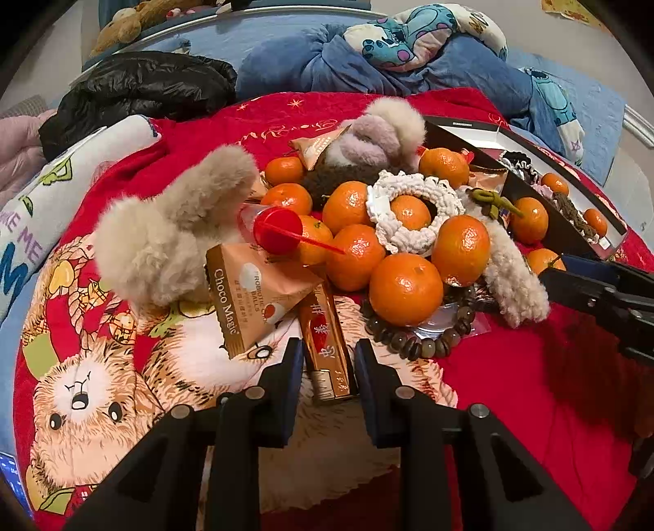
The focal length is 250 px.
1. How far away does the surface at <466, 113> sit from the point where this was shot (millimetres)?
433 millimetres
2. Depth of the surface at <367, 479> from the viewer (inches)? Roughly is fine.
3 inches
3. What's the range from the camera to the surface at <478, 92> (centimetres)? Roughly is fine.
43 centimetres
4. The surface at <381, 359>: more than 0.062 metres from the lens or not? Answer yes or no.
Yes
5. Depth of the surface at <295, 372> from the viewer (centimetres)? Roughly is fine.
10 centimetres
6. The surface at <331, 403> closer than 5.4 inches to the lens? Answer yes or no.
Yes
